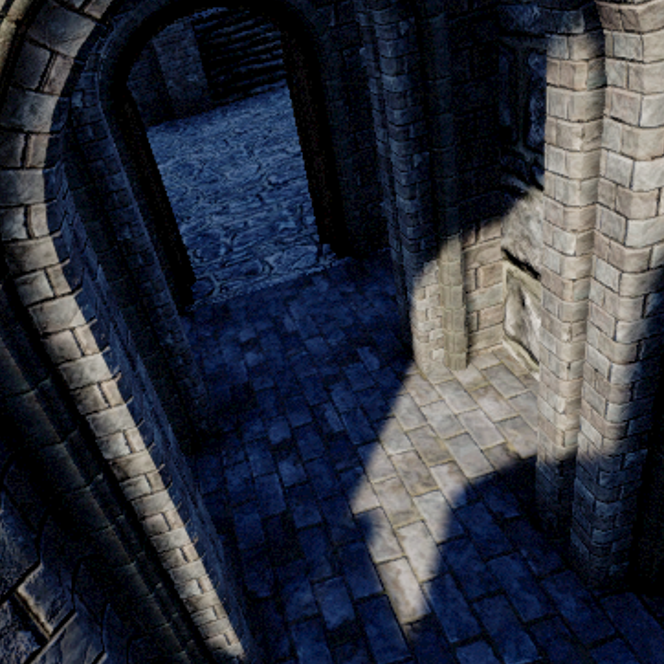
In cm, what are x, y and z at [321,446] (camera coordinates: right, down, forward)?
(-9, 83, 421)

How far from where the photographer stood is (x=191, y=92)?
14.6 meters

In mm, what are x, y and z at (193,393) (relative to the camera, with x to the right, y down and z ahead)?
(-1029, 457, 4194)

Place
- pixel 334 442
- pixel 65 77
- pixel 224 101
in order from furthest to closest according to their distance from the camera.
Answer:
pixel 224 101 > pixel 334 442 > pixel 65 77

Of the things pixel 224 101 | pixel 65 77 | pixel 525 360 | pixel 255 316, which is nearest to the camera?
pixel 65 77

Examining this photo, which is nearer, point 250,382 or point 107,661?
point 107,661

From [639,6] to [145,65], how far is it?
14.8 metres

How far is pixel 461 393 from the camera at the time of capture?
4452 mm

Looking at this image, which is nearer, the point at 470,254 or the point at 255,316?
the point at 470,254

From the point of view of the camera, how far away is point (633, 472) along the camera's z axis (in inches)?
104

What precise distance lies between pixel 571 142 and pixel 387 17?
166cm

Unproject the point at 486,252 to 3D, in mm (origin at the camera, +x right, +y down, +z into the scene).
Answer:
(1060, -551, 4331)

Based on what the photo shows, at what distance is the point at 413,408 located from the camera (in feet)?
14.4

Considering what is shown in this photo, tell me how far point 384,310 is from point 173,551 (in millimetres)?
3734

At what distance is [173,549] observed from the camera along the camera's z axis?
2.13 m

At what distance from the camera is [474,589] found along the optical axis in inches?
124

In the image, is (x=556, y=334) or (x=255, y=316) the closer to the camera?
(x=556, y=334)

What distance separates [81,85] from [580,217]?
8.28ft

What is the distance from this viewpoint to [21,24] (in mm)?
1206

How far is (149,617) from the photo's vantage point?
2.13m

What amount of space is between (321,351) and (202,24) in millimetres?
14512

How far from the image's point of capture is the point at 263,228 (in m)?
7.77

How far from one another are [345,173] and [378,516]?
3561 mm
